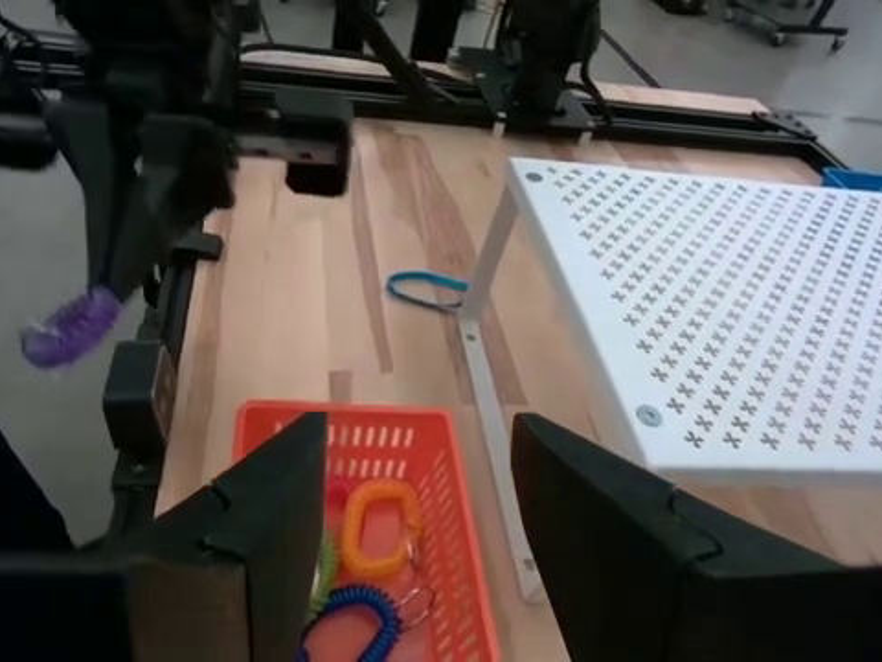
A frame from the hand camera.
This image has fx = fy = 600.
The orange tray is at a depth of 325 mm.
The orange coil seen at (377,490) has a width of 41 mm.
